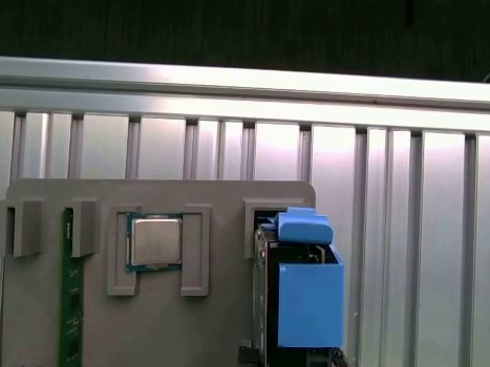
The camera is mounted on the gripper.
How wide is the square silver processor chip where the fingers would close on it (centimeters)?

Looks like 3.1cm.

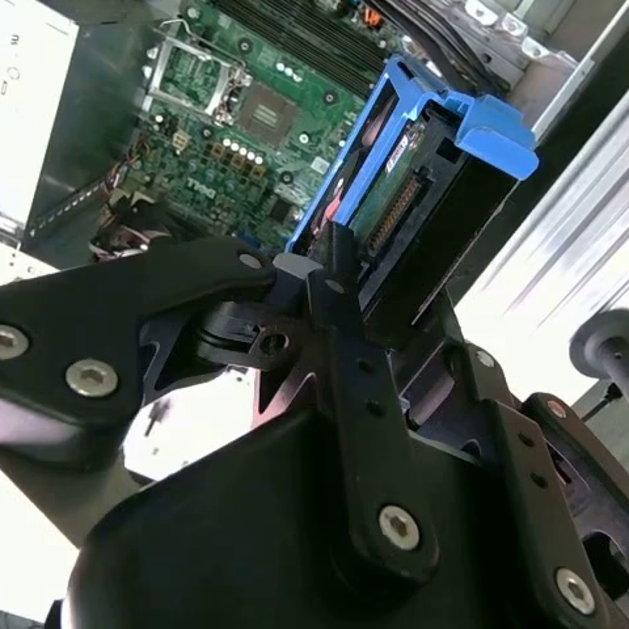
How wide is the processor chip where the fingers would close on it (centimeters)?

Looks like 4.1cm.

